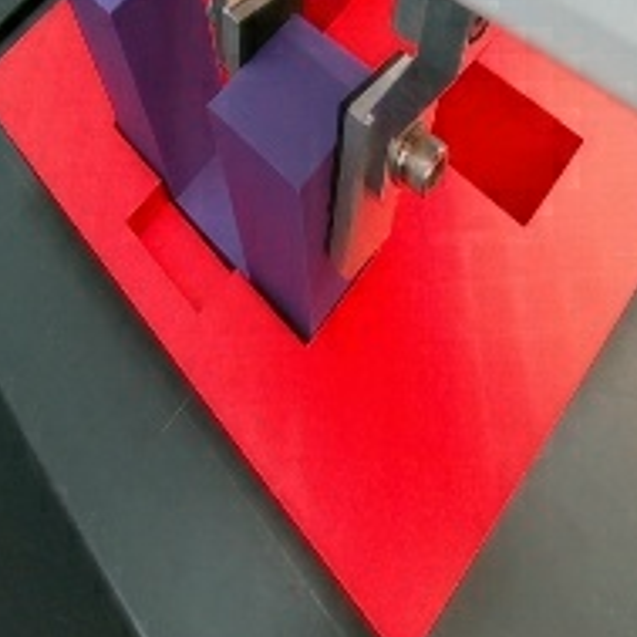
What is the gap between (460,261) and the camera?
6.58 inches

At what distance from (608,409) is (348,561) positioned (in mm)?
118

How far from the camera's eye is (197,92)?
0.606 ft

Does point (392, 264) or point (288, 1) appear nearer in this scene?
point (288, 1)

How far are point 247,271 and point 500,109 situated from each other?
10.3 cm

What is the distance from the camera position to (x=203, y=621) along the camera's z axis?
7.33 inches

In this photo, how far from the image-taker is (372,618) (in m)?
0.14

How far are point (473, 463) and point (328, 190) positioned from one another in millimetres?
68

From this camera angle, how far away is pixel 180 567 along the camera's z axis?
192mm

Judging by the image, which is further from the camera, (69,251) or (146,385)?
(69,251)

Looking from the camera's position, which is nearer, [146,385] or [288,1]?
[288,1]

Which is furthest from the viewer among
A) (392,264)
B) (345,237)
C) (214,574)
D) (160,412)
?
(160,412)

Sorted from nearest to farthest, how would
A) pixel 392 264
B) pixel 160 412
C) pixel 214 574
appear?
pixel 392 264 → pixel 214 574 → pixel 160 412

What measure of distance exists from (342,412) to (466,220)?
0.203ft

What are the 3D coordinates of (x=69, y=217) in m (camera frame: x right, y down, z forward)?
(-0.090, -0.027, 0.182)

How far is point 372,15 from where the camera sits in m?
0.22

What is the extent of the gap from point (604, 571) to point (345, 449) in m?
0.10

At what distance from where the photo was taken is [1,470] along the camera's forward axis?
189 mm

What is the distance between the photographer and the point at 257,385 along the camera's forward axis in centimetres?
15.8

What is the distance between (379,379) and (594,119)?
0.10m

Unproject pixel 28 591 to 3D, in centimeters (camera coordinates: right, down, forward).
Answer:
(-9.3, 6.6, 16.2)

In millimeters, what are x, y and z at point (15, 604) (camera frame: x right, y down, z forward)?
(-93, 66, 154)

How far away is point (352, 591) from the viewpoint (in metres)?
0.14
